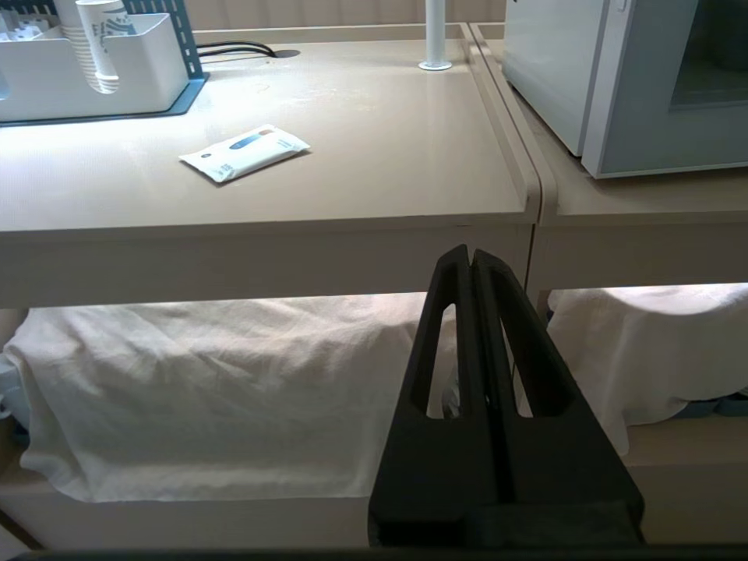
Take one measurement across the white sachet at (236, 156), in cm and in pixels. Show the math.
True span ≈ 12.1 cm
Opposite edges: (198, 171), (293, 135)
Apparent span = √((293 - 198)² + (171 - 135)²) = 102 px
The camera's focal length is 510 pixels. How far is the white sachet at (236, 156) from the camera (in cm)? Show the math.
Depth = focal length · true span / apparent span = 510 · 12.1 / 102 = 60.5 cm
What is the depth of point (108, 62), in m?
0.68
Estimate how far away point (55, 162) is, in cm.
60.8
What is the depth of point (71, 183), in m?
0.56
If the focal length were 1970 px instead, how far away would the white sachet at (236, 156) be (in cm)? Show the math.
Depth = focal length · true span / apparent span = 1970 · 12.1 / 102 = 233.7 cm
